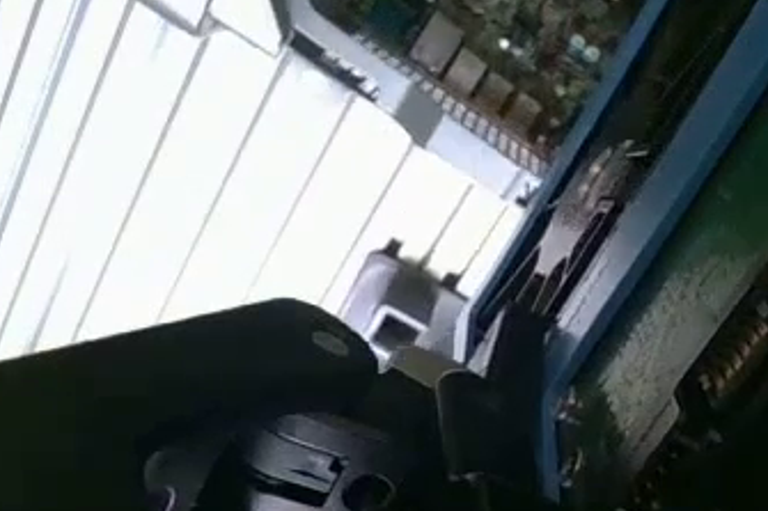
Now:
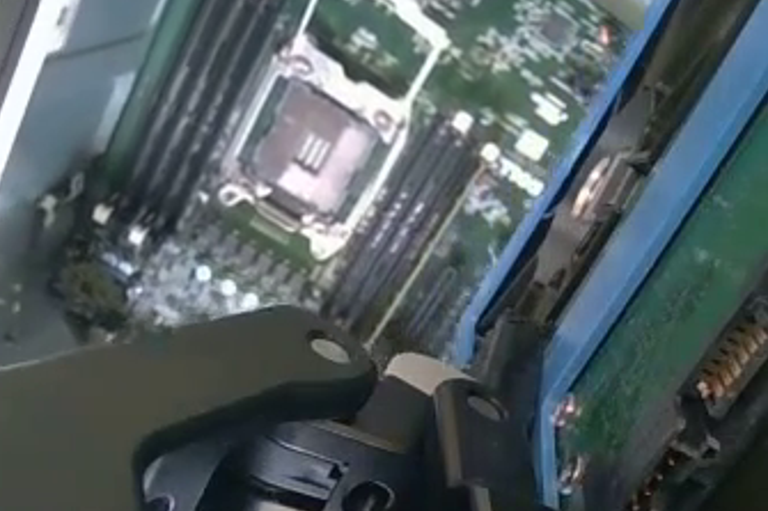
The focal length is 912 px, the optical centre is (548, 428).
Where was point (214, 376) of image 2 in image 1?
on the gripper
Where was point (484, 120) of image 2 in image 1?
out of view
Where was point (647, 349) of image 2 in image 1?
moved
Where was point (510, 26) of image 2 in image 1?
out of view
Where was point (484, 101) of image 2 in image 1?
out of view
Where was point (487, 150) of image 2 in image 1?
out of view
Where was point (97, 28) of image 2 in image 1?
out of view
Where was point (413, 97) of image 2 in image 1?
out of view
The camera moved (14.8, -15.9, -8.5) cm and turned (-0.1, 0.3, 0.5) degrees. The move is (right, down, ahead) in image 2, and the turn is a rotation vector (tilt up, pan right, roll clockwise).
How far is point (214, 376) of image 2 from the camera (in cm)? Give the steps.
In image 1: it moves with the camera, so can't triangulate
Depth ≈ 9.4 cm
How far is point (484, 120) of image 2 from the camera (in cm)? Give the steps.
In image 1: out of view, so can't triangulate
Depth ≈ 48.6 cm
